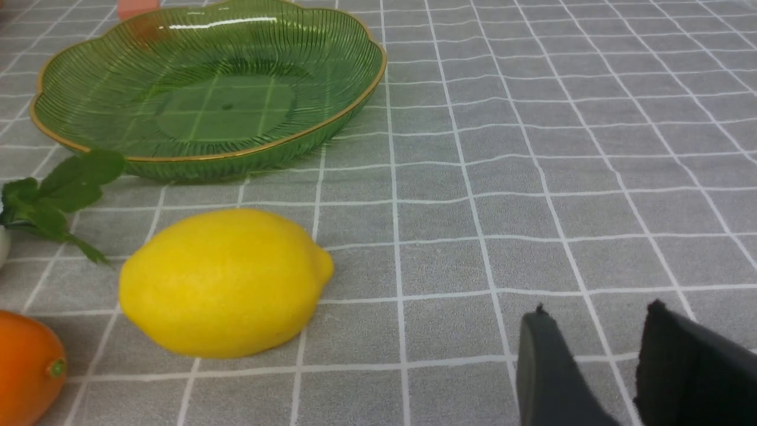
Hey, how wide's the lemon?

8.6 cm.

Please tell me the depth of the plate as seen from the camera.

43.8 cm.

What's the distance from my viewpoint to the lemon?

21.6 cm.

